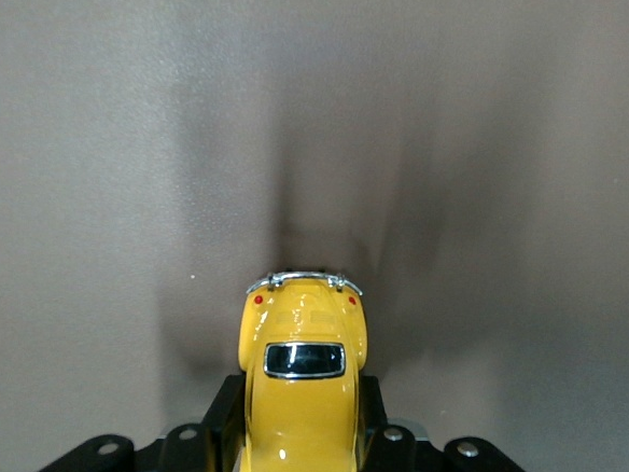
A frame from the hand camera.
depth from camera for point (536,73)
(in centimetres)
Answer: 14.5 centimetres
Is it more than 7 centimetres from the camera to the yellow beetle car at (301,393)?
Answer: Yes
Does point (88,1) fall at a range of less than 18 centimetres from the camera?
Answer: Yes
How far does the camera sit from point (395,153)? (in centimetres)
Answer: 14.8 centimetres
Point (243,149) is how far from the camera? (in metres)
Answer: 0.144 metres
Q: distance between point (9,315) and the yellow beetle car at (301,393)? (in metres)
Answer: 0.109 metres
